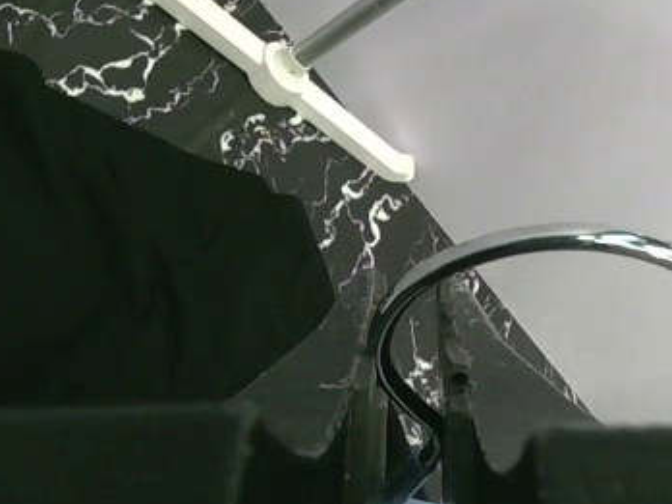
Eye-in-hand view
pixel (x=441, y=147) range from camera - 32 in
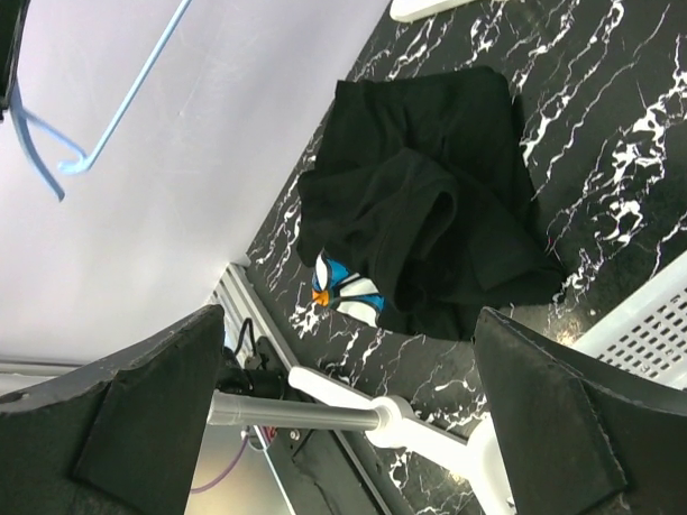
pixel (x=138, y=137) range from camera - 27 in
